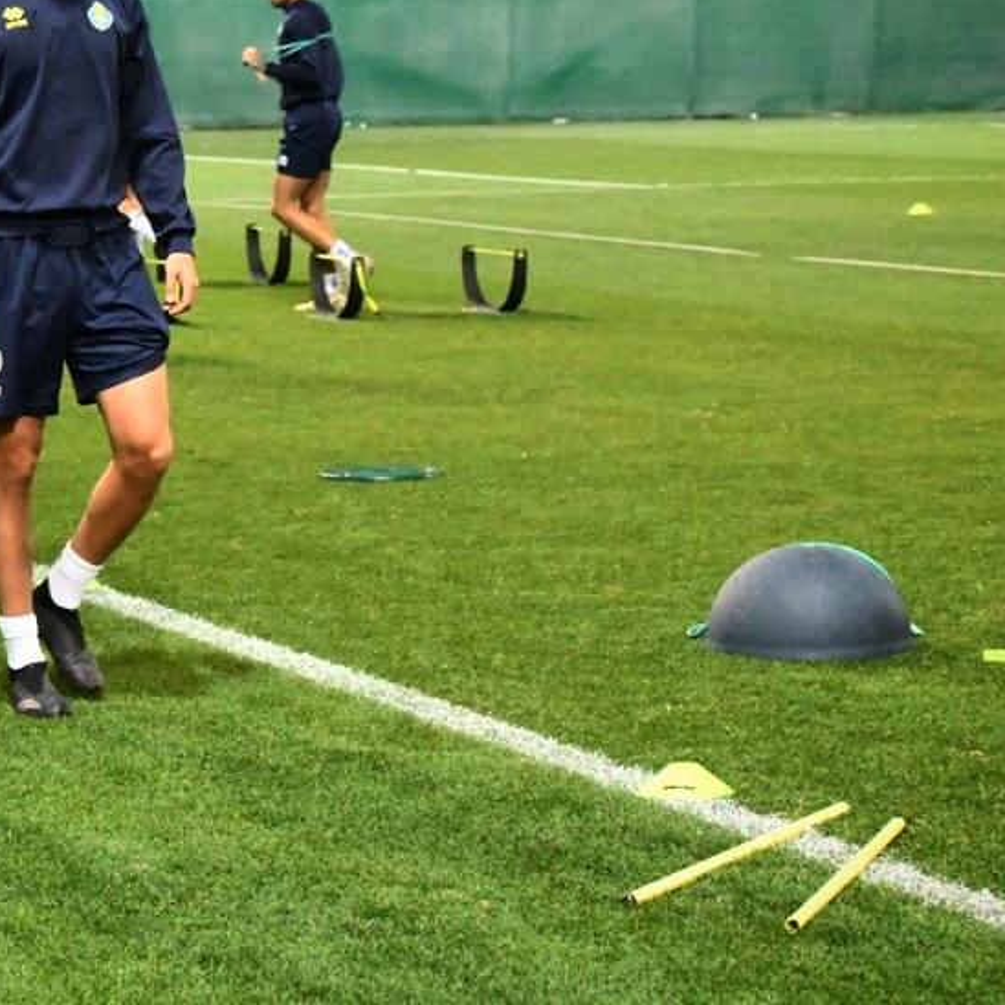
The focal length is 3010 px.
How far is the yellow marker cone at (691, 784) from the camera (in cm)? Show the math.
Edges: (636, 790), (733, 789)
Actual size ≈ 19.9 cm
Size in the image = √((733 - 636)² + (790 - 789)²) = 97 px
Depth = focal length · actual size / size in the image = 3010 · 19.9 / 97 = 617.5 cm
